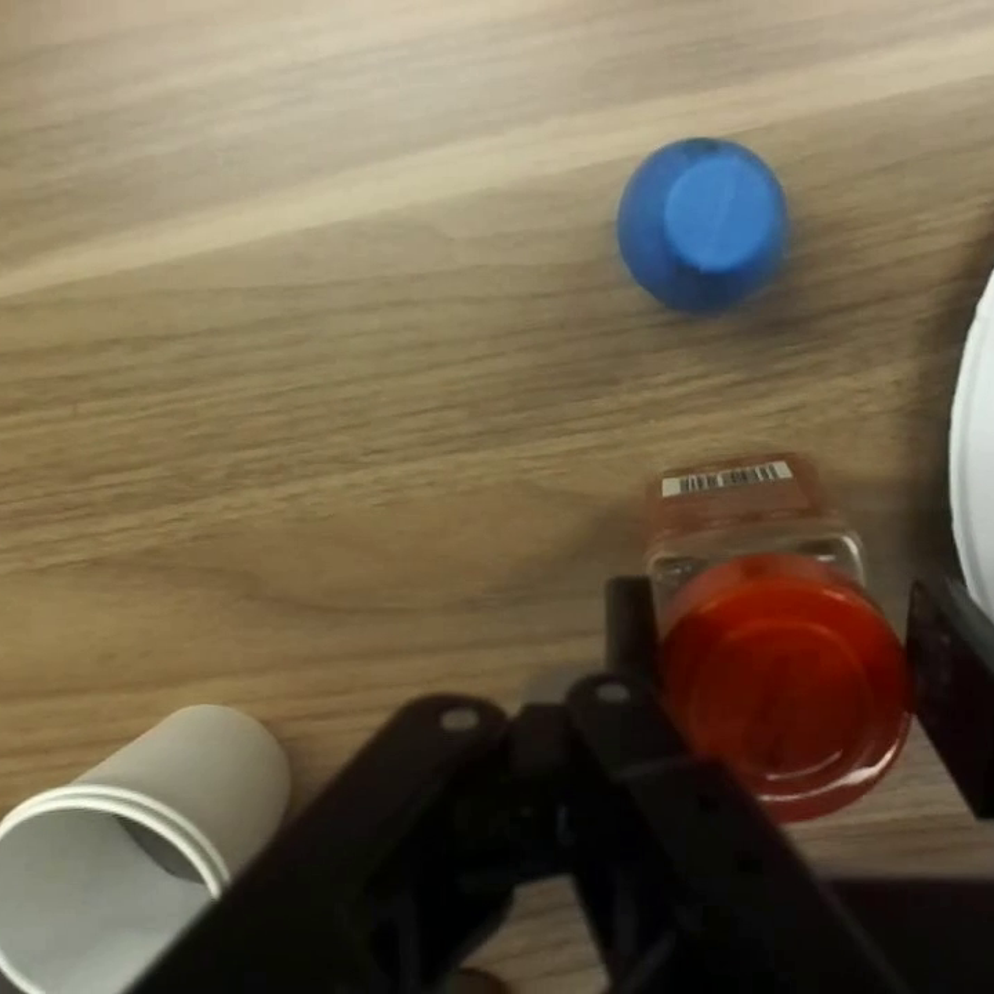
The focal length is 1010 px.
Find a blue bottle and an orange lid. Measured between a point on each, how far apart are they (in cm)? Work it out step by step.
Blue bottle: at (704, 209), depth ≈ 14.6 cm
Orange lid: at (784, 674), depth ≈ 16.2 cm
Gap across the image ≈ 7.1 cm
Depth gap = 16.2 - 14.6 = 1.6 cm
Straight-line distance = √(gap across the image² + depth gap²) = √(7.1² + 1.6²) = 7.3 cm
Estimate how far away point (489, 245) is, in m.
0.256
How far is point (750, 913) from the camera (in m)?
0.081
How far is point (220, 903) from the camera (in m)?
0.090
